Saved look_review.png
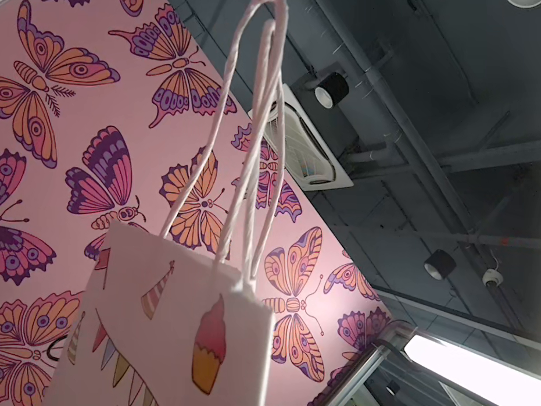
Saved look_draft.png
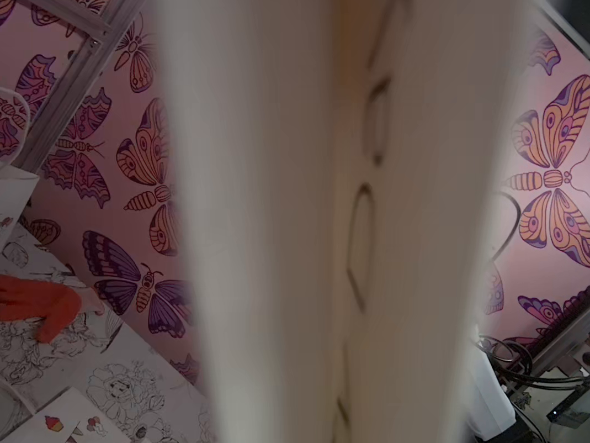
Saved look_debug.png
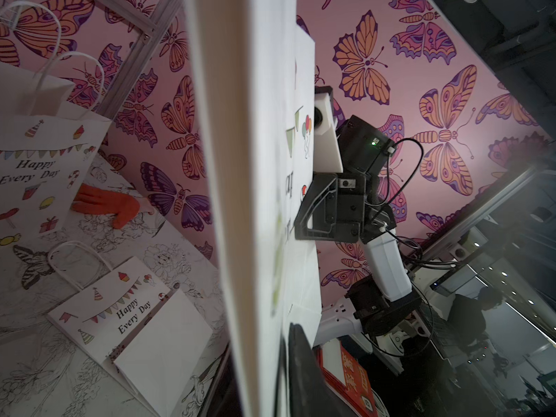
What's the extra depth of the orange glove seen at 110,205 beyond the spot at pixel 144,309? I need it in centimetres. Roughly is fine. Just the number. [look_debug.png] 12
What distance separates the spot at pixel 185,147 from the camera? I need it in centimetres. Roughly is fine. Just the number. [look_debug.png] 75
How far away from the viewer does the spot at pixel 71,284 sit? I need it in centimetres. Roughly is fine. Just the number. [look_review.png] 70
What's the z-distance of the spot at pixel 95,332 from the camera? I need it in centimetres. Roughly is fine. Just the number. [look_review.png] 16
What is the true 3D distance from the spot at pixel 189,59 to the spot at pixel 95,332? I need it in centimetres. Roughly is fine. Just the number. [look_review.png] 72
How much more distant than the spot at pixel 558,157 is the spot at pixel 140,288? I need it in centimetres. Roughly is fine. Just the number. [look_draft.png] 15
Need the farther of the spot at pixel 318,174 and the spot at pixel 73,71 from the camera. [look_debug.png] spot at pixel 73,71
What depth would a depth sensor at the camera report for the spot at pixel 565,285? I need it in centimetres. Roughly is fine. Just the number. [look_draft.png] 67
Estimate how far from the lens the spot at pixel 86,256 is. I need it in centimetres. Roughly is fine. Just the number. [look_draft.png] 82
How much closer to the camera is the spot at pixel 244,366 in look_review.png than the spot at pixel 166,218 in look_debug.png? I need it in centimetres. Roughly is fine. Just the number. 73
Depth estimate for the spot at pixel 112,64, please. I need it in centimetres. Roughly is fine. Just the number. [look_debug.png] 67
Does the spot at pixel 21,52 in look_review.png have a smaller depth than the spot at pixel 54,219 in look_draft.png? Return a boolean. true
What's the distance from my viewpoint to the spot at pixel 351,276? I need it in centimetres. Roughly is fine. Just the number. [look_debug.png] 79
